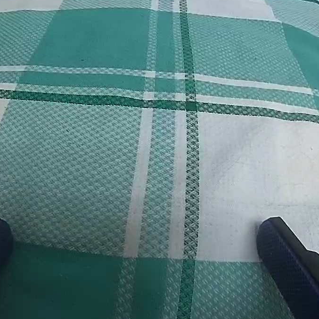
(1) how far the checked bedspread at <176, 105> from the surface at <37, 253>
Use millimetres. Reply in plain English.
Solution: Approximately 99 mm.
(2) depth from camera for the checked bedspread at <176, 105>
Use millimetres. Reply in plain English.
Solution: Somewhere near 150 mm.
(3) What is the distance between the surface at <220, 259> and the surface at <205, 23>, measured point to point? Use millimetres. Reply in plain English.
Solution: I'd say 165 mm.
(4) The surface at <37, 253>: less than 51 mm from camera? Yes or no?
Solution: no
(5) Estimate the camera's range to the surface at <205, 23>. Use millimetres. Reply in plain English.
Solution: Looks like 196 mm.
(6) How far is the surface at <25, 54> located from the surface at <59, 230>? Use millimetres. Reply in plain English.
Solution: That's roughly 124 mm.
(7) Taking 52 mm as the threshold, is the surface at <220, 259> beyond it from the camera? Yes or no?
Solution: yes
